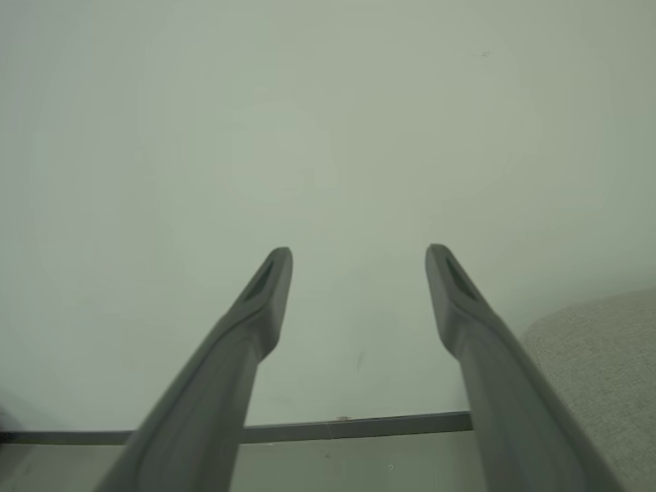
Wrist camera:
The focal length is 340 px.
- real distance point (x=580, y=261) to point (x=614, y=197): 8.9 centimetres
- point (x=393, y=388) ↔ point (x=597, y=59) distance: 53.7 centimetres
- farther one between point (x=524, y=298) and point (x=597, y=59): Point (x=524, y=298)
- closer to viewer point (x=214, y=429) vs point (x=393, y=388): Point (x=214, y=429)
